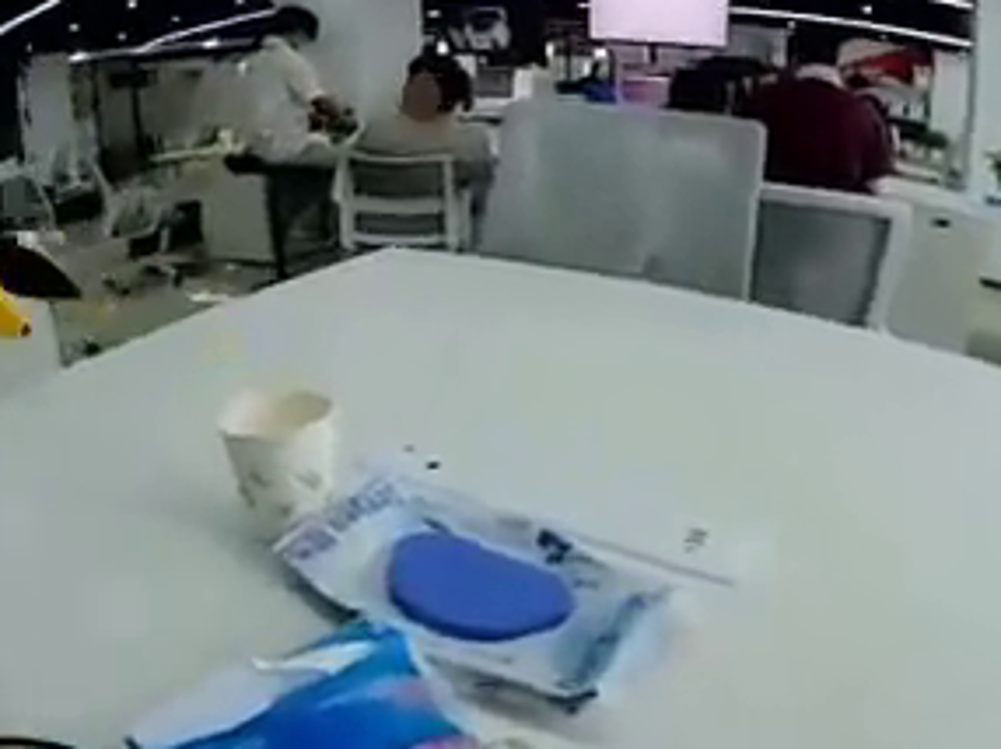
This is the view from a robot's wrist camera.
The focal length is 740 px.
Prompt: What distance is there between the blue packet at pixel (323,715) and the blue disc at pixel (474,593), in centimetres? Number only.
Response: 13.1

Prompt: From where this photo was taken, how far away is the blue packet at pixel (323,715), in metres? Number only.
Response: 0.306

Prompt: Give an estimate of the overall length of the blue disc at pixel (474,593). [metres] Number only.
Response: 0.104

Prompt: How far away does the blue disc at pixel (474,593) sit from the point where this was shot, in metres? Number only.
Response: 0.409

